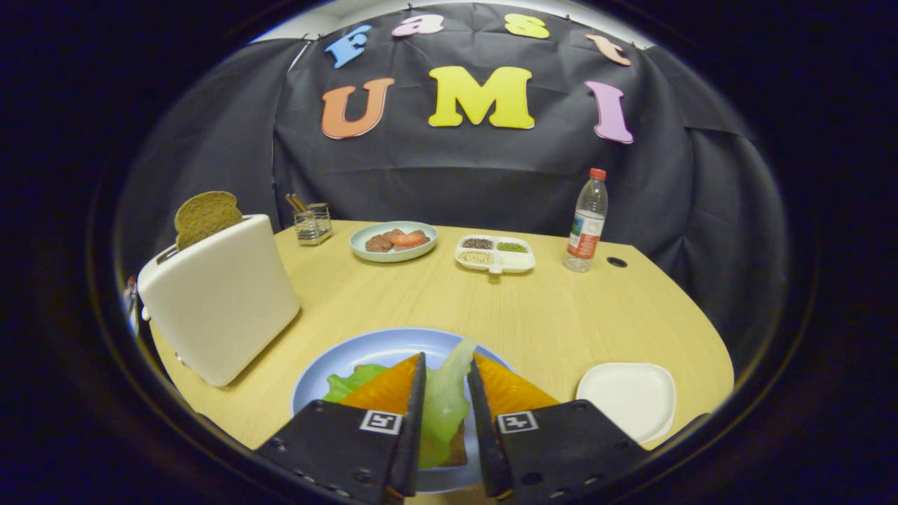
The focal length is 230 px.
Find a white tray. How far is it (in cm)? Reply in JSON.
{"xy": [509, 261], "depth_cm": 43.1}
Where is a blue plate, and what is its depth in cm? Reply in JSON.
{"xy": [384, 346], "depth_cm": 21.5}
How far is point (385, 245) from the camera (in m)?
0.487
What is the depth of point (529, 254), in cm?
46.2
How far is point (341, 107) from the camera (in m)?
0.607
